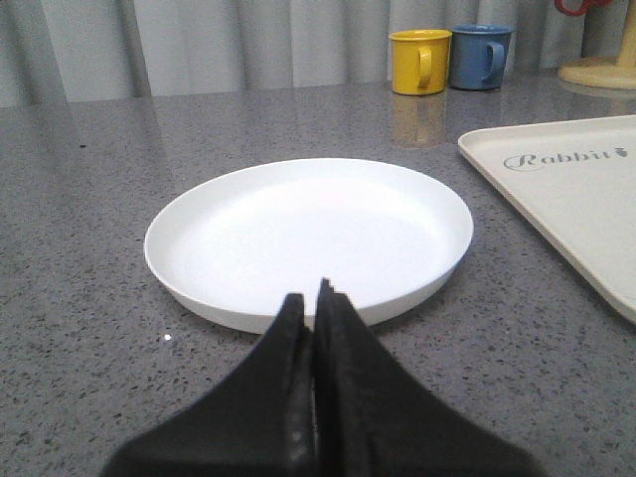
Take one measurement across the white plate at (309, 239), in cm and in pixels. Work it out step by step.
Physical span ~ 17.1 cm
Edges: (144, 256), (473, 232)
Span in pixels = sqrt((473 - 144)**2 + (256 - 232)**2) = 330 px
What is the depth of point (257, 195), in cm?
35.4
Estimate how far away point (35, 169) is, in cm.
44.7
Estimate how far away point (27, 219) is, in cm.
35.2
